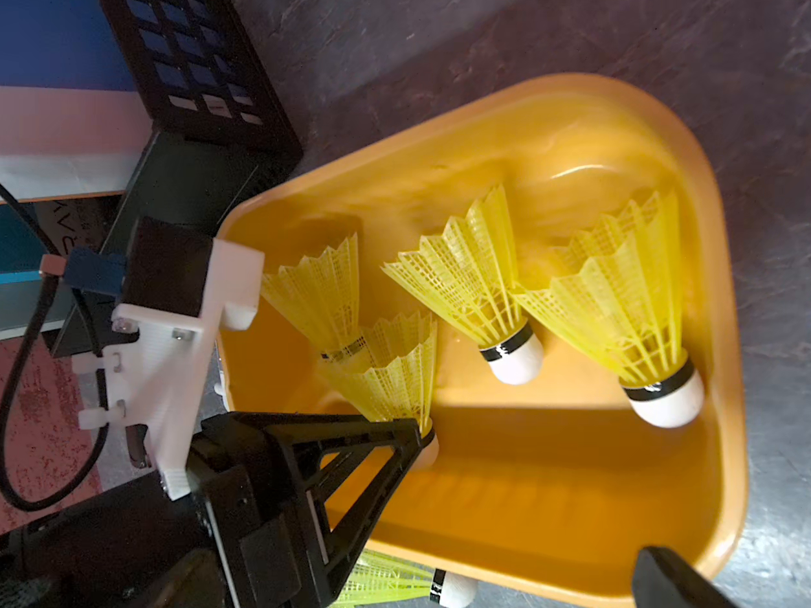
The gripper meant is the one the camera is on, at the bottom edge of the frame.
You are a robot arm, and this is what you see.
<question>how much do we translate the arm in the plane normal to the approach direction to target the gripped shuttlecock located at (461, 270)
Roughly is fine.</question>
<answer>Right 13 millimeters, up 29 millimeters.</answer>
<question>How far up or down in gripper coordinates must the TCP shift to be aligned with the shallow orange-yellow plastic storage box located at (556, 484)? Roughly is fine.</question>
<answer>Down 68 millimeters.</answer>
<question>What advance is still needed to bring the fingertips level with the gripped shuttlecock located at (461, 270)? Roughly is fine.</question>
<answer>104 millimeters.</answer>
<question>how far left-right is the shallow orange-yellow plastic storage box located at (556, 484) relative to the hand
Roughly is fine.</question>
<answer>Right 62 millimeters.</answer>
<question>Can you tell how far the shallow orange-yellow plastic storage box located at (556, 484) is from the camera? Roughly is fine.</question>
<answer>210 millimeters.</answer>
